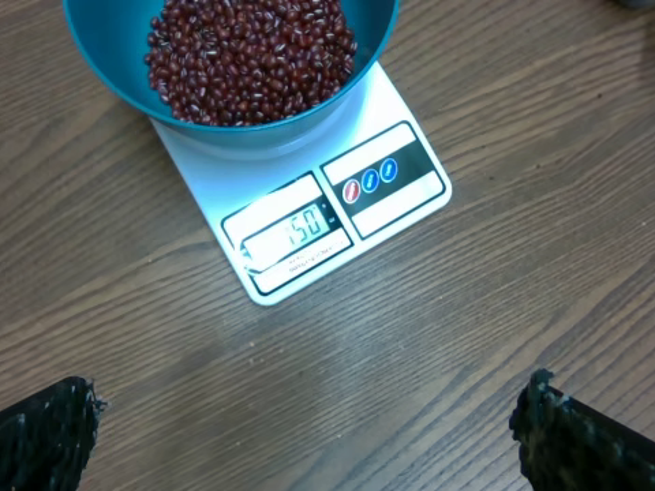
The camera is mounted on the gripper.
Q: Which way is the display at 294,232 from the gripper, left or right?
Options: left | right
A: left
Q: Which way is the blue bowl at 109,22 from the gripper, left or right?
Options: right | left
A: left
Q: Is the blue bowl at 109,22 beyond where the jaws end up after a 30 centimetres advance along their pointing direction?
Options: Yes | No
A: No
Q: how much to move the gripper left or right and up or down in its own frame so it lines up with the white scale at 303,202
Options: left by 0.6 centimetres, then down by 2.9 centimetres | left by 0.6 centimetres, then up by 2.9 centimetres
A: left by 0.6 centimetres, then down by 2.9 centimetres
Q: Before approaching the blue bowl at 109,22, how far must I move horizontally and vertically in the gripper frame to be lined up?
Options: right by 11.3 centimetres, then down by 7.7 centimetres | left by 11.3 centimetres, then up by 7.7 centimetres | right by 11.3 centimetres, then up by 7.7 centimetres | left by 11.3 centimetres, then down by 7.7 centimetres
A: left by 11.3 centimetres, then up by 7.7 centimetres
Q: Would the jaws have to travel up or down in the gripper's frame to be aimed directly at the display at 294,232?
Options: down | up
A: down
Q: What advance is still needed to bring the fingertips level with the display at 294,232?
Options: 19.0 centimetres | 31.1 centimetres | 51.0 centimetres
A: 19.0 centimetres
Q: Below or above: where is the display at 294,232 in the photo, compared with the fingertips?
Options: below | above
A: above
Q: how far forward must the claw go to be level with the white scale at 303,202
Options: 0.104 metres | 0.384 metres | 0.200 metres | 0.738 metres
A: 0.200 metres
